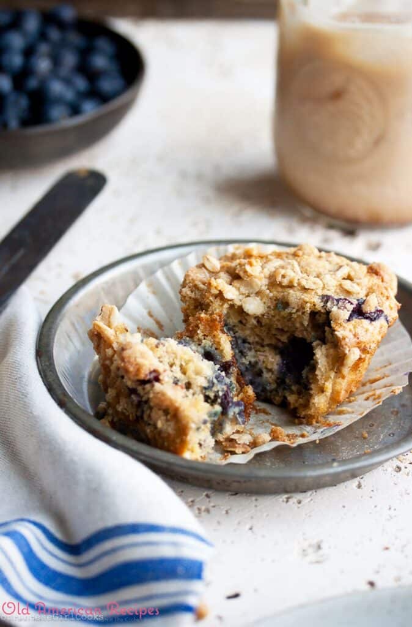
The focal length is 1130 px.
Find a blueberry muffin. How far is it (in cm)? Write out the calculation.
Location: (297, 319)
Opposite edges: (184, 278), (374, 349)
Apparent size = sqrt((374 - 184)^2 + (349 - 278)^2) = 203 px
Actual size ≈ 6.5 cm
Depth = focal length * actual size / apparent size = 1130 * 6.5 / 203 = 36.2 cm
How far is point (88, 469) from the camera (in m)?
0.320
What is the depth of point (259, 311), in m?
0.361
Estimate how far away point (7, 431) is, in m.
0.348
